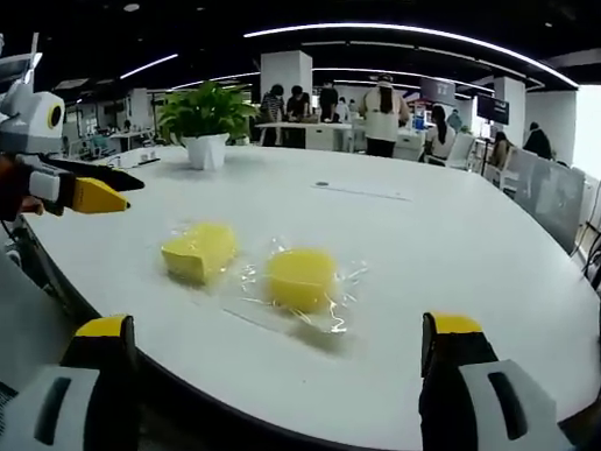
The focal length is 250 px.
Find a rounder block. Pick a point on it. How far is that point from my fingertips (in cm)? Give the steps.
Where the fingertips would meet: at (300, 310), depth ≈ 12.8 cm
Rounder block: at (302, 279), depth ≈ 25.4 cm
Forward = object depth - fingertip depth = 25.4 - 12.8 = 12.6 cm
Right of the fingertips ≈ 1.3 cm
Down from the fingertips ≈ 1.8 cm
Distance = sqrt(forward^2 + right^2 + down^2) = sqrt(12.6^2 + 1.3^2 + 1.8^2) = 12.8 cm
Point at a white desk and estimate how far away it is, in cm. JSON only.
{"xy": [464, 284], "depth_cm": 26.4}
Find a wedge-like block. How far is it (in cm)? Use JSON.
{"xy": [199, 252], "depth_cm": 29.8}
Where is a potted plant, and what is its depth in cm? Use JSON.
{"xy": [210, 115], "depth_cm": 77.3}
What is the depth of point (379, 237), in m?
0.41
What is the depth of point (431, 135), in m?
2.36
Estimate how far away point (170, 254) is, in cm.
30.3
